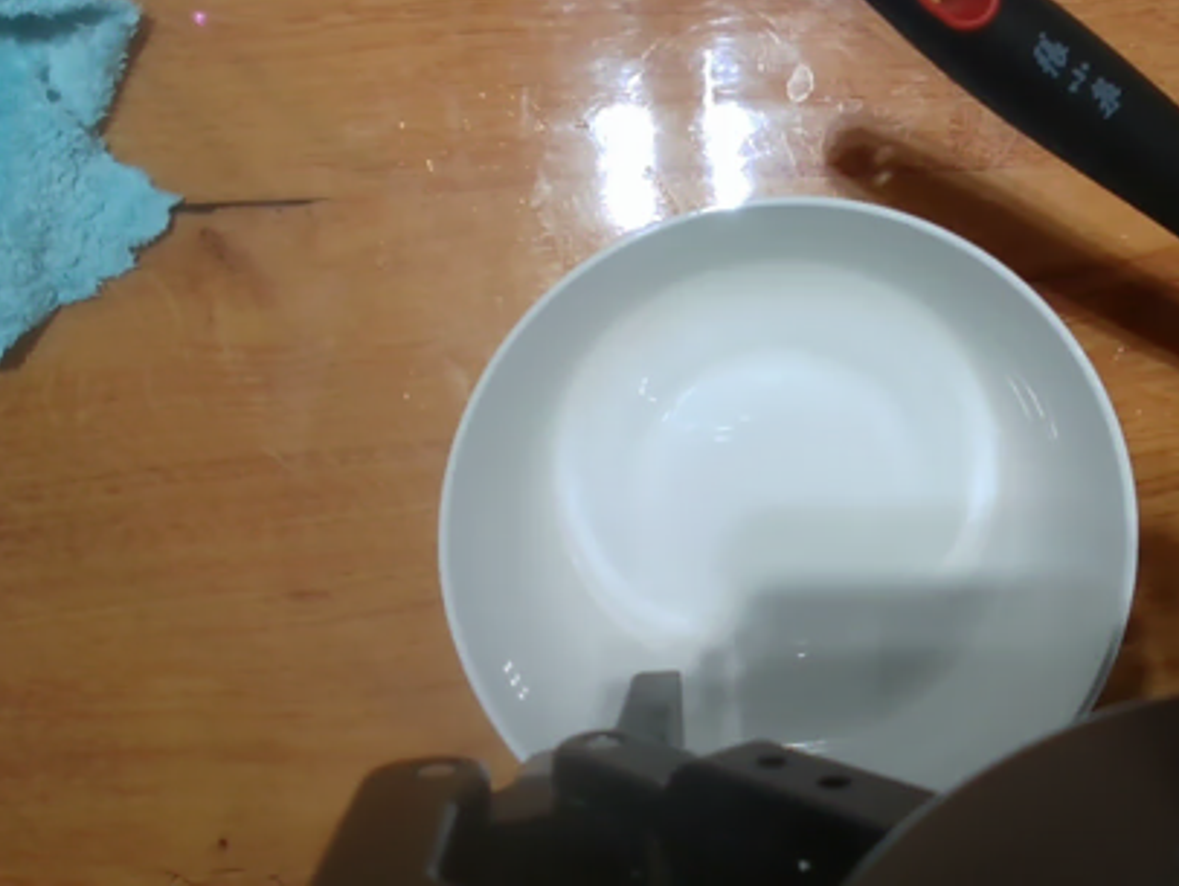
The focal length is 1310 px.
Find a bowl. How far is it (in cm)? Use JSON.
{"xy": [785, 495], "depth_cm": 41.8}
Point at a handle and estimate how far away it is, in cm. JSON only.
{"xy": [1017, 53], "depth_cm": 27.7}
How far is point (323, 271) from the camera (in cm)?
42.7
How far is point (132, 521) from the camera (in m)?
0.43
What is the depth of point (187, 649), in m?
0.43
